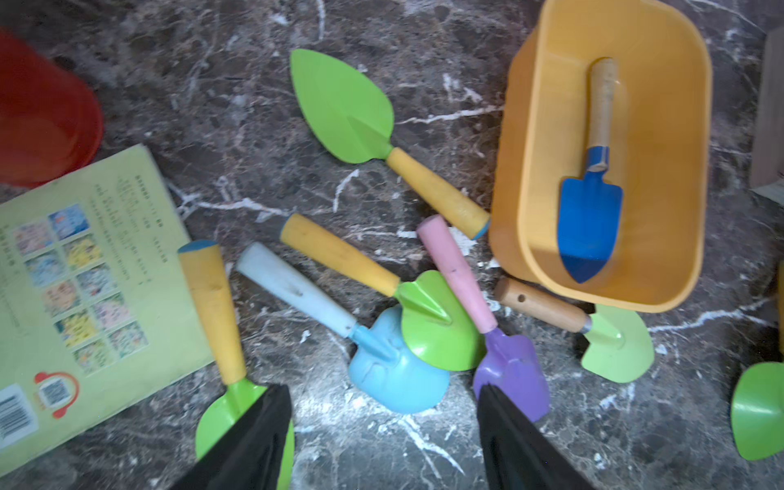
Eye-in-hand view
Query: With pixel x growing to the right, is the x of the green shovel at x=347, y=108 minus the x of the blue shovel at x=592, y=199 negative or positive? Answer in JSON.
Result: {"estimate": "negative"}
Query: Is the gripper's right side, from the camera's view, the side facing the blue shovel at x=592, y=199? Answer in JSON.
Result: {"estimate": "yes"}
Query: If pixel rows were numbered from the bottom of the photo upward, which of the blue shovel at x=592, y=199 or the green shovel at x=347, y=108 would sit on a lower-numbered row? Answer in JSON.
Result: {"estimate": "the blue shovel"}
